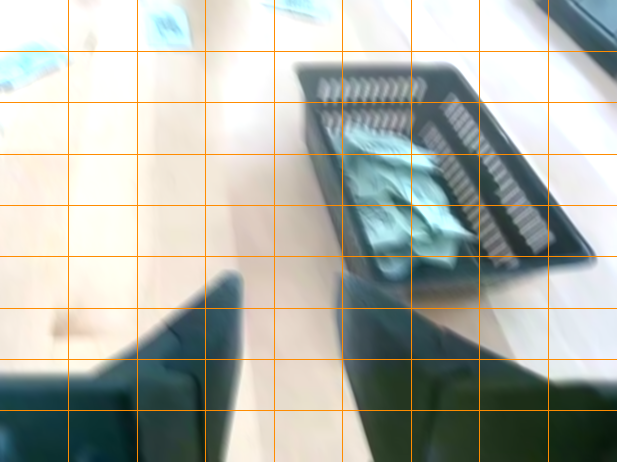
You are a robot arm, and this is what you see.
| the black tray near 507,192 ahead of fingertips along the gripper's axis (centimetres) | 13.0 |
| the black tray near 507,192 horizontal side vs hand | right |
